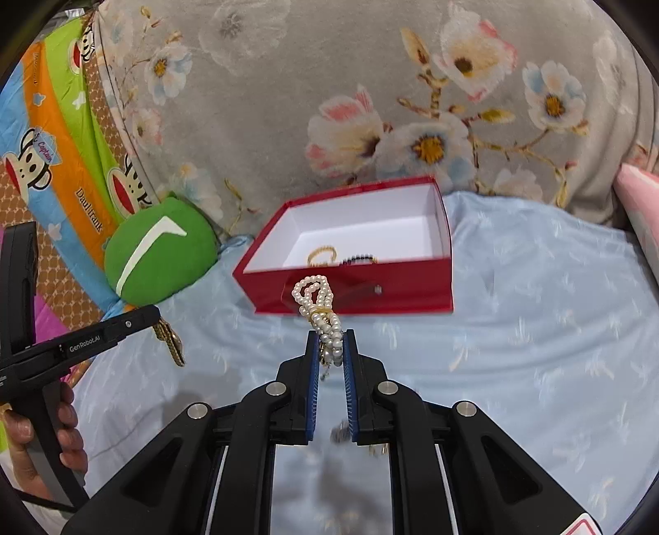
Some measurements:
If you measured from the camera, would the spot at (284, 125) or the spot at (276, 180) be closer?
The spot at (284, 125)

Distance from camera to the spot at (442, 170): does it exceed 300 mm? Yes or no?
Yes

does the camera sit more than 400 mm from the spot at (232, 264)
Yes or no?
Yes

